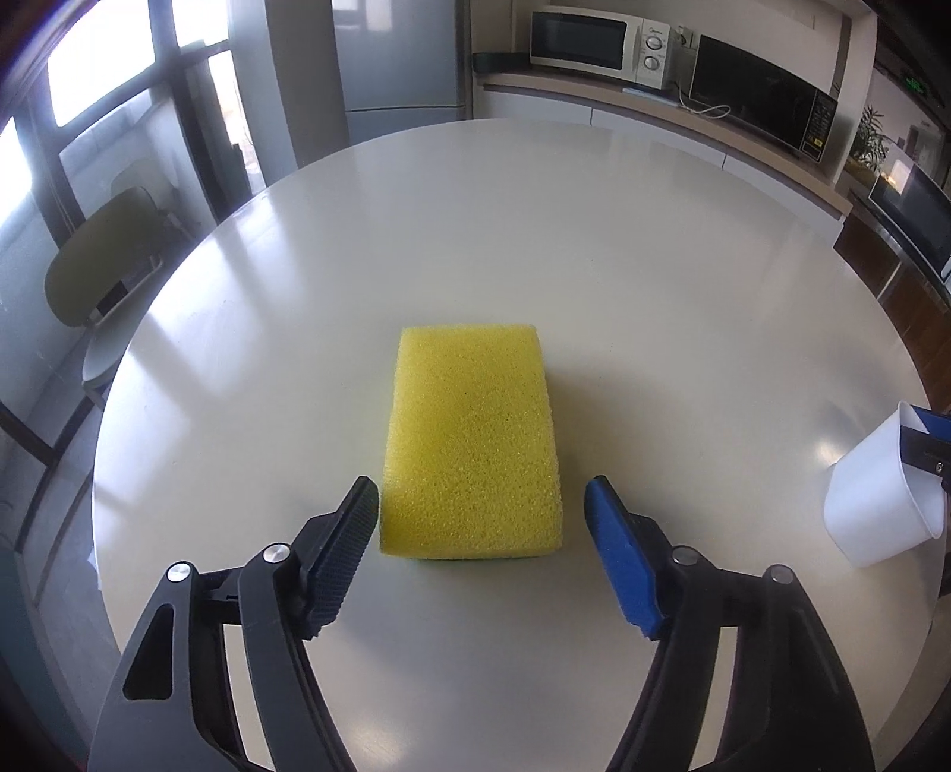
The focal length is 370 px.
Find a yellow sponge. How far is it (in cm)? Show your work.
Location: (470, 470)
Edge pixels: (387, 442), (553, 442)
Size in pixels = 553 − 387 = 166 px
True size ≈ 5.2 cm
Depth = focal length × true size ÷ size in pixels = 370 × 5.2 ÷ 166 = 11.6 cm
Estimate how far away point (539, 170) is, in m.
0.296
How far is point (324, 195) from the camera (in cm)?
28.3
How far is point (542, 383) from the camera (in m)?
0.124
